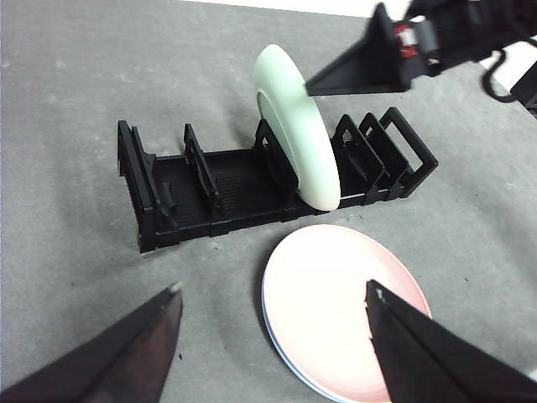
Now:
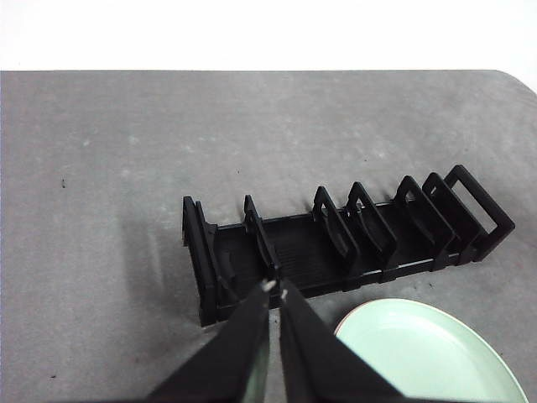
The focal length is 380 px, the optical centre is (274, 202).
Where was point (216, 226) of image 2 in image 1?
[154, 156]
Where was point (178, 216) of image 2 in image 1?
[112, 145]
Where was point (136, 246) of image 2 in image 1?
[67, 174]
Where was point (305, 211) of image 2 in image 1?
[247, 146]
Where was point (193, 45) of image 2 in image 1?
out of view
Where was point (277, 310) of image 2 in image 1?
[217, 238]
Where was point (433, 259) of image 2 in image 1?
[365, 194]
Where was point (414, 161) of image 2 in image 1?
[352, 105]
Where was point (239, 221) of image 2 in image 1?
[179, 153]
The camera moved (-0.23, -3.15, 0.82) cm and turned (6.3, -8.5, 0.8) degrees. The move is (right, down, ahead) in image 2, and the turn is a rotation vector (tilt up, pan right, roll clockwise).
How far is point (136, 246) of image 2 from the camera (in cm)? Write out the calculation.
Same point in image 1: (67, 174)
Lens distortion: small
Without the rotation = (67, 174) rotated by (-6.3, 8.5, -0.8) degrees = (135, 219)
Parallax in y = 219 - 246 = -27 px
Pixels from centre = 219 - 202 = 17 px
Depth = (focal length * move down - pixels from centre * move ahead) / parallax = (380 * (-3.15) - 17 * 0.82) / (-27) = (-1197 - 13.94) / (-27) = -1210.94 / (-27) = 44.8 cm
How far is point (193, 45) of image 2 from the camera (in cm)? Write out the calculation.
Same point in image 1: out of view, so can't triangulate
Depth ≈ 71.0 cm
